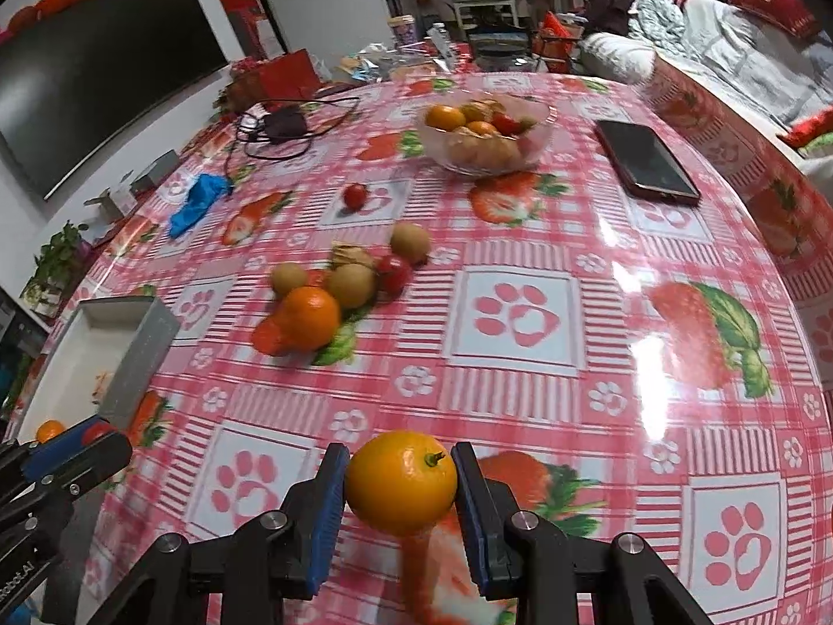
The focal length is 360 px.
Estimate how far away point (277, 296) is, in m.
0.227
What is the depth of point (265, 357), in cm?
21.3
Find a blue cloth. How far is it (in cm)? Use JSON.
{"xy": [207, 187], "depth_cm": 36.8}
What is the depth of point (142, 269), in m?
0.350
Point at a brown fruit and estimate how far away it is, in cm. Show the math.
Pixel: (410, 240)
Endpoints: (391, 234), (429, 251)
Size in pixels = √((429 − 391)² + (251 − 234)²) = 42 px
Real size ≈ 2.6 cm
Distance from the camera = focal length × real size ÷ size in pixels = 360 × 2.6 ÷ 42 = 22.3 cm
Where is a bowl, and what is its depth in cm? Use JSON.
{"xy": [471, 156], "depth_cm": 24.6}
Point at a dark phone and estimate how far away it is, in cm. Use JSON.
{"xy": [648, 169], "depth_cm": 22.3}
